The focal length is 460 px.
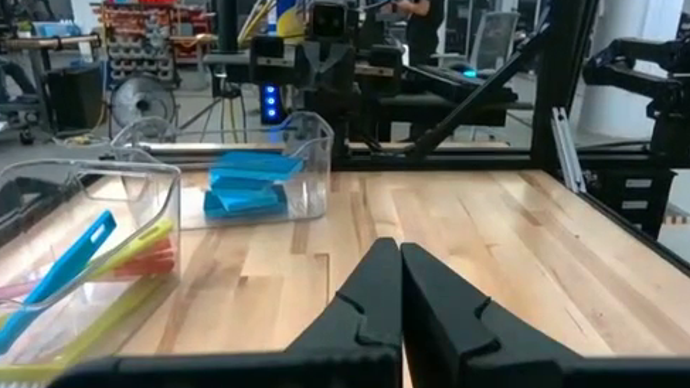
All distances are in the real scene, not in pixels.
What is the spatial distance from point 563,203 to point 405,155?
22.7cm

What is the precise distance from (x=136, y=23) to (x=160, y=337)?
3433 mm

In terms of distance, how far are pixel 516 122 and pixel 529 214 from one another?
0.294 metres

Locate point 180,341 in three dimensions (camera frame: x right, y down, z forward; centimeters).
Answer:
(-12.3, 11.1, 35.1)

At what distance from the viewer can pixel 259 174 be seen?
0.543 m

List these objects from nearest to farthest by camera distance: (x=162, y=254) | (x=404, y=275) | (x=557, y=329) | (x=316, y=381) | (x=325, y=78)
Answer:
(x=316, y=381)
(x=404, y=275)
(x=557, y=329)
(x=162, y=254)
(x=325, y=78)

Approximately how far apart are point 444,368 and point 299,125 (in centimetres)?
51.8

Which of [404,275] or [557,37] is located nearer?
[404,275]

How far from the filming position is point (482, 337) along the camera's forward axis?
6.2 centimetres

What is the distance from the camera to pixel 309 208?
1.783 feet

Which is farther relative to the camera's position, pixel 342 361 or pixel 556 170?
pixel 556 170

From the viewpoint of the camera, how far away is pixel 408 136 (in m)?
0.792

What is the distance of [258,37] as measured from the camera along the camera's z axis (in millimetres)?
561

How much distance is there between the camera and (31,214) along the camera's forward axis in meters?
0.542

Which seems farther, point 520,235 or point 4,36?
point 4,36

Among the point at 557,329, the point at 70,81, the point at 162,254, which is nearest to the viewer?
the point at 557,329

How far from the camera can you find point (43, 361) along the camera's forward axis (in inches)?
12.54

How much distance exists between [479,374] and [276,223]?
475 millimetres

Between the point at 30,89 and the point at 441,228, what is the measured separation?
398.8 centimetres

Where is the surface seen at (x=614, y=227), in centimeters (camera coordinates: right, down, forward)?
(29.3, 3.6, 48.8)

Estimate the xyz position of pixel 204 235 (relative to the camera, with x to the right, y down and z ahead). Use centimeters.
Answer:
(-15.0, 4.4, 49.7)

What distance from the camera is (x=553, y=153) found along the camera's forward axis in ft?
2.168

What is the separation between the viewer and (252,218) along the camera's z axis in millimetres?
531
